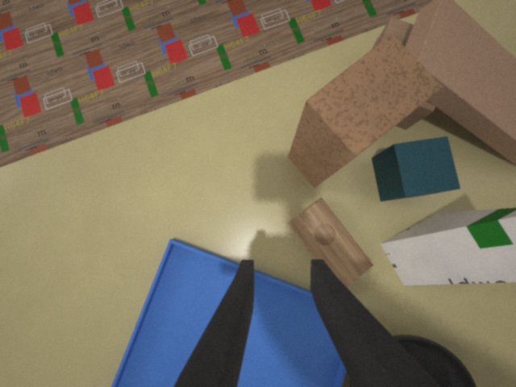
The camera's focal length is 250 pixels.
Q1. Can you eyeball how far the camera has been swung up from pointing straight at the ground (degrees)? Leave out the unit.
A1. 7

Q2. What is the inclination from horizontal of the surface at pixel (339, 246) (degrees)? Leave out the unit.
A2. 0

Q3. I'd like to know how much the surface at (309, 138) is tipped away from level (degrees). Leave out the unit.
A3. 90

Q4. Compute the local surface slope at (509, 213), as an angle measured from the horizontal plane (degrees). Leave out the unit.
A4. 89

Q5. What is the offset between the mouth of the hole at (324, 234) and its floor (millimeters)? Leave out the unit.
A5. 4

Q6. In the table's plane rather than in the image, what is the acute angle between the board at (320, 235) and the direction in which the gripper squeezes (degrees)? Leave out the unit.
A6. 54

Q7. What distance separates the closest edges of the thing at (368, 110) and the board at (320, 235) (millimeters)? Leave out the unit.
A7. 12

